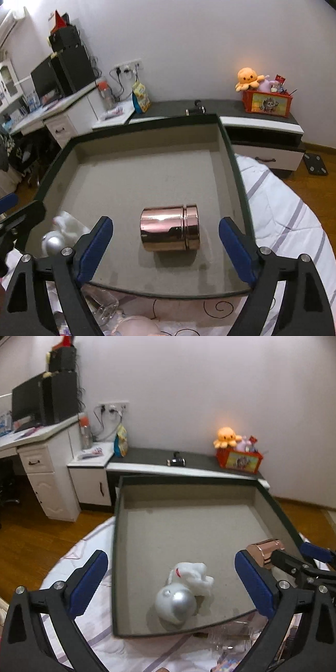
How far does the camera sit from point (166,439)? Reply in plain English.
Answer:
The estimated depth of point (166,439) from the camera is 46.6 in.
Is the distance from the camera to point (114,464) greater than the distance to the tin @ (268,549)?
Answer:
yes
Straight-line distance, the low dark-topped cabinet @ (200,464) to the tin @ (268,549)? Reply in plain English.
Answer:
distance from the low dark-topped cabinet @ (200,464) to the tin @ (268,549) is roughly 39.0 in
